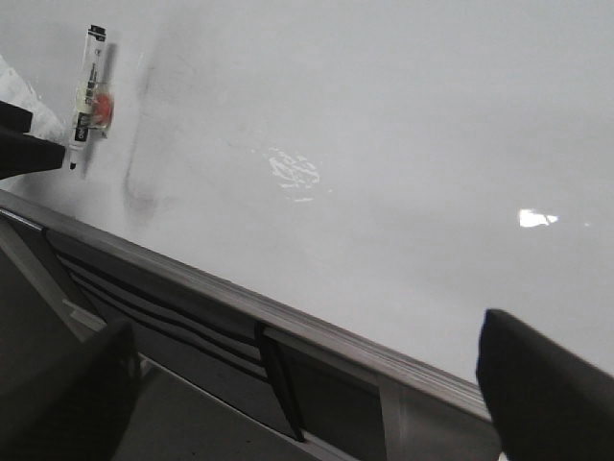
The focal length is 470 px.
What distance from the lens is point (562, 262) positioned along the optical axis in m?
0.27

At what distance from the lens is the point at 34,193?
1.726 feet

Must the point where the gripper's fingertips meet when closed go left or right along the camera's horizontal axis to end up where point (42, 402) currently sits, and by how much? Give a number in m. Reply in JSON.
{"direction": "left", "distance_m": 0.044}

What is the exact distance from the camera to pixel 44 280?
2.921 ft

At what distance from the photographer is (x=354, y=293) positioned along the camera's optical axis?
0.34 meters

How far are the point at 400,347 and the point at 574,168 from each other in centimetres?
15.7

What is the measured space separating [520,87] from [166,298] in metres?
0.45

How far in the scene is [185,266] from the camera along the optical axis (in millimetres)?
421

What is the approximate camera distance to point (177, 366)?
75.4 centimetres

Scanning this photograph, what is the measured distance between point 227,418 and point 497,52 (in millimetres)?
1128

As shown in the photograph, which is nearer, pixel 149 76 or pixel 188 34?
pixel 188 34

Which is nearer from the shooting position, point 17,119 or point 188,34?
point 188,34

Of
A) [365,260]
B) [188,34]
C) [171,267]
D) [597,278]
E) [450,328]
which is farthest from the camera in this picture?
[171,267]

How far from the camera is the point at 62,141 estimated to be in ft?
1.62

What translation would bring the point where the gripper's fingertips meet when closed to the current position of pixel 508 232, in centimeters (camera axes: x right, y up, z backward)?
(11.9, 2.4, -16.7)

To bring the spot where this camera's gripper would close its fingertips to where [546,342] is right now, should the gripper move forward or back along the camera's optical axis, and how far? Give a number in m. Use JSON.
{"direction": "back", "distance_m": 0.020}

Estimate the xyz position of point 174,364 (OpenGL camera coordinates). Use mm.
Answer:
(-220, -231, -760)

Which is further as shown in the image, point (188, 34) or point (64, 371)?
point (188, 34)

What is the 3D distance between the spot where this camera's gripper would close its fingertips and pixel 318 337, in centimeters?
24.5

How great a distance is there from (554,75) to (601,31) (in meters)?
0.03

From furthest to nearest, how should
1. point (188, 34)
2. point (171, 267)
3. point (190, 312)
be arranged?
1. point (190, 312)
2. point (171, 267)
3. point (188, 34)

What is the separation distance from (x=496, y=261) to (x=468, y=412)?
99mm

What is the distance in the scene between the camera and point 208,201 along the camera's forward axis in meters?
0.40

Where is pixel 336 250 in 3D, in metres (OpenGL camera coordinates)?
(0.019, -0.022, -0.346)

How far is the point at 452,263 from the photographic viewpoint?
0.30m

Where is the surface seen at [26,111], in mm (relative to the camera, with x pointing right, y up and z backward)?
(-270, 103, -450)

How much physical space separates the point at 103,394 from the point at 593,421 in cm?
8.9
